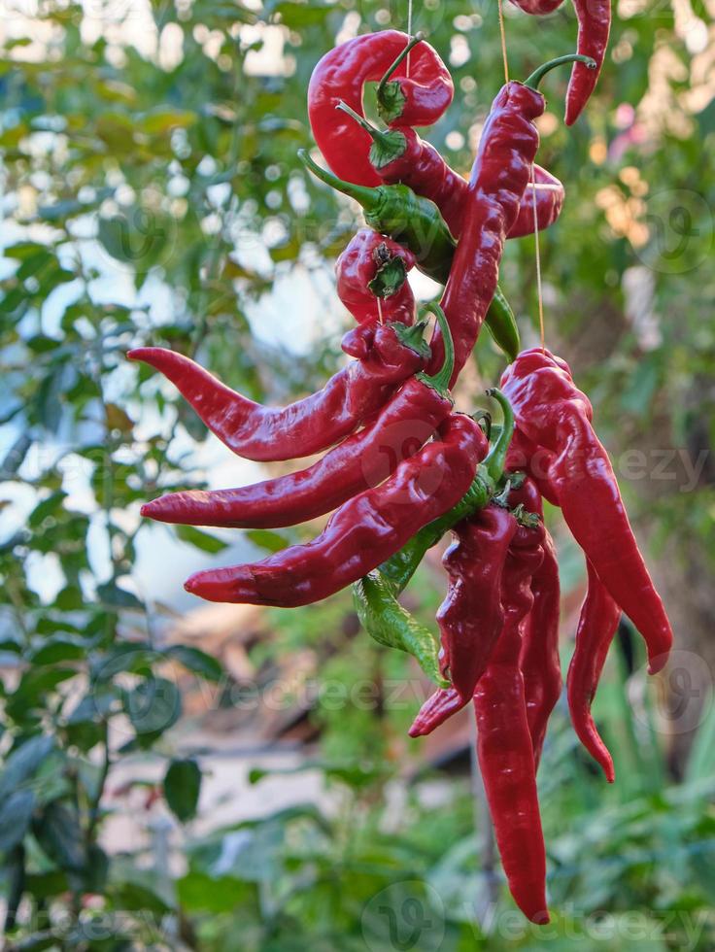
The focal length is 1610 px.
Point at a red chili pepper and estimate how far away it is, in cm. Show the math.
Position in the image: (512, 736)
Edge pixels: (518, 529), (532, 920)
Apparent size = sqrt((532 - 518)^2 + (920 - 529)^2) = 391 px
Real size: about 15.1 cm
Depth = focal length * real size / apparent size = 1610 * 15.1 / 391 = 62.2 cm
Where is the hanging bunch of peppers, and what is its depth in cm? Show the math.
Position in the image: (435, 442)
Edge pixels: (388, 34), (530, 918)
Apparent size = sqrt((530 - 388)^2 + (918 - 34)^2) = 895 px
Real size: about 34.3 cm
Depth = focal length * real size / apparent size = 1610 * 34.3 / 895 = 61.7 cm
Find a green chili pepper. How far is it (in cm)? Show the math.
Position in the image: (421, 240)
Edge pixels: (300, 151), (520, 345)
Apparent size = sqrt((520 - 300)^2 + (345 - 151)^2) = 293 px
Real size: about 11.2 cm
Depth = focal length * real size / apparent size = 1610 * 11.2 / 293 = 61.5 cm
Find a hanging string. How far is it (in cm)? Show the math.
Position in the image: (538, 259)
Edge pixels: (532, 162), (544, 349)
Apparent size = sqrt((544 - 532)^2 + (349 - 162)^2) = 187 px
Real size: about 7.6 cm
Depth = focal length * real size / apparent size = 1610 * 7.6 / 187 = 65.4 cm
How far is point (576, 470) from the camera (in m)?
0.610
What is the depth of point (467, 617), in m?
0.598
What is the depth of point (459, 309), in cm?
62.0
